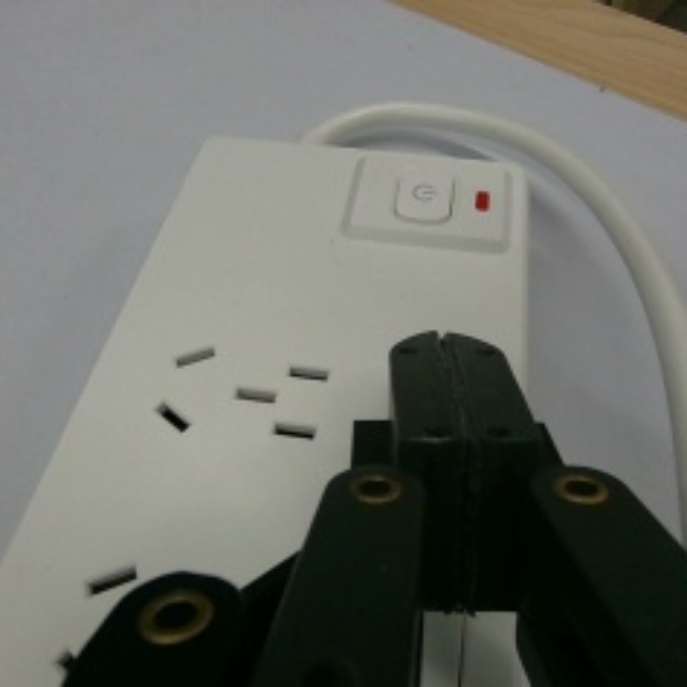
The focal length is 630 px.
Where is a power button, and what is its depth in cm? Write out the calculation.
Pixel: (424, 186)
Opposite edges: (399, 194), (451, 199)
Size in the image = √((451 − 399)² + (199 − 194)²) = 52 px
Real size ≈ 1.2 cm
Depth = focal length × real size ÷ size in the image = 630 × 1.2 ÷ 52 = 14.5 cm
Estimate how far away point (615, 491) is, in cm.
6.9
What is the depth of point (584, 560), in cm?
5.8
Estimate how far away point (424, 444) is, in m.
0.076
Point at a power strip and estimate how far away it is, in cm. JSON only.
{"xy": [334, 250], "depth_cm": 14.3}
